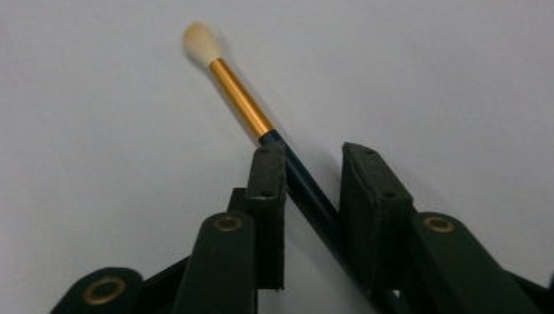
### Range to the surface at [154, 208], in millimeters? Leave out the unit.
108

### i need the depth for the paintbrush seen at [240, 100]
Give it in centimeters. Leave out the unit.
11.6

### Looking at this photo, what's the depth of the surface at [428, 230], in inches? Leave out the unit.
2.6

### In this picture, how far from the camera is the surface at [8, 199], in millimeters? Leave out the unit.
110

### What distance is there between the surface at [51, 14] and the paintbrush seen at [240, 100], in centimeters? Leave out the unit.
9.2

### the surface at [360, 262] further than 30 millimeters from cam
Yes.

